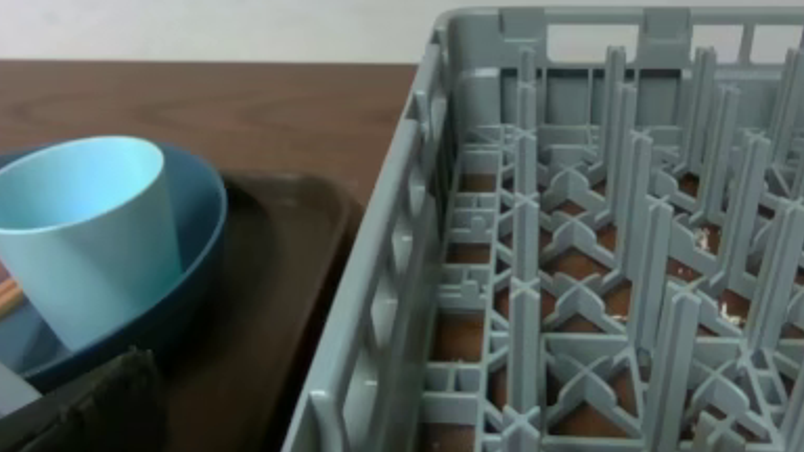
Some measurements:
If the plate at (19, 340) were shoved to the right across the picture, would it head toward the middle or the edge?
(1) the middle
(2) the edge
(1) the middle
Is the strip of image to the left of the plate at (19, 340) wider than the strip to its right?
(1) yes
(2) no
(2) no
